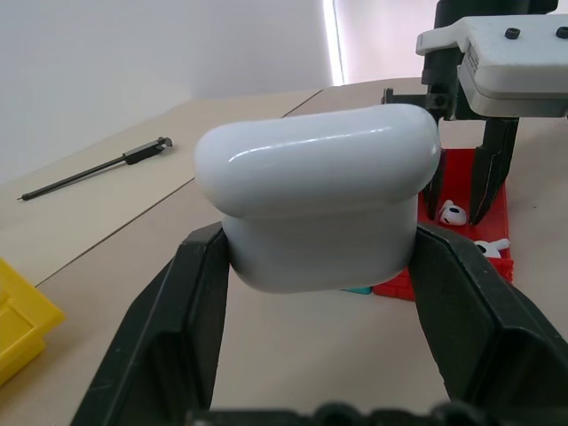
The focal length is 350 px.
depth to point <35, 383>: 19.4 centimeters
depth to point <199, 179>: 7.3 centimeters
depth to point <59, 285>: 27.4 centimeters
